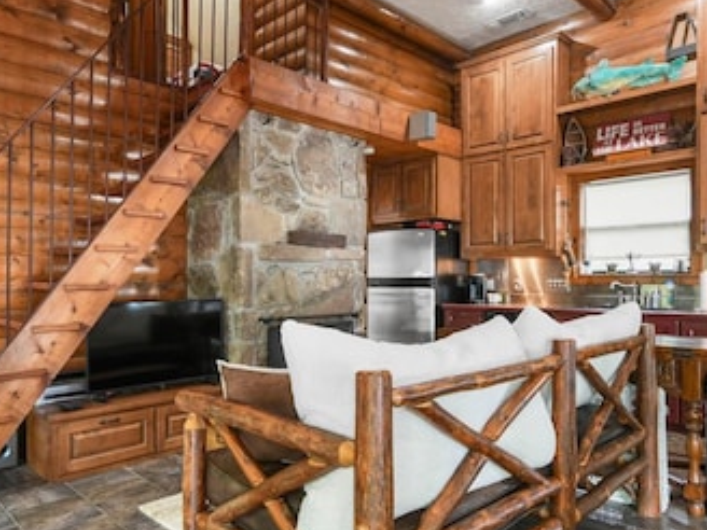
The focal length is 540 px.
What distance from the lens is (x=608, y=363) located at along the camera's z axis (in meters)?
2.55

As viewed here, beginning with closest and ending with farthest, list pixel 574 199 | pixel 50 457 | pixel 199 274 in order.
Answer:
pixel 50 457, pixel 199 274, pixel 574 199

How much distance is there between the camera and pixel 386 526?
130 cm

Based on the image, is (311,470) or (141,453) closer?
(311,470)

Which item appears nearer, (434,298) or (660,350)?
(660,350)

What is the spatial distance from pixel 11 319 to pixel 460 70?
4908mm

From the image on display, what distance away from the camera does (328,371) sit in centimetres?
147

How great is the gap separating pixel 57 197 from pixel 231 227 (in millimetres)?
1226

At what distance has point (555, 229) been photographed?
5.27m

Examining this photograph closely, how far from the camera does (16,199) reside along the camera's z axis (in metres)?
3.47

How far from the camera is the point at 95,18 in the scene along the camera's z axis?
3.79 m

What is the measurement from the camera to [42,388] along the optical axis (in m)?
2.84

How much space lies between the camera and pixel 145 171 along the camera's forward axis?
3.58 metres

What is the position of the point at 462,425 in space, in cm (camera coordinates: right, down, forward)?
(30, 46, 157)

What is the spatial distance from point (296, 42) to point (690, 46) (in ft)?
11.0

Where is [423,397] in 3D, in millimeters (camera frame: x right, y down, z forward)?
(175, 350, 1435)

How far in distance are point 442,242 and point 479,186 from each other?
0.70 meters

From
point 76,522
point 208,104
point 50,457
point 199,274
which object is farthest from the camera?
point 199,274

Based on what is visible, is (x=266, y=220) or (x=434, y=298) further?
(x=434, y=298)

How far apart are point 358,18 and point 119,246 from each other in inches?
135

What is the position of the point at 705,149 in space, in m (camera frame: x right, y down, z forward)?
(2.71, -0.89, 4.48)

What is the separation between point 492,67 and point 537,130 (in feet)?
2.85

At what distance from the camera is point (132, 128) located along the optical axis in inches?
163
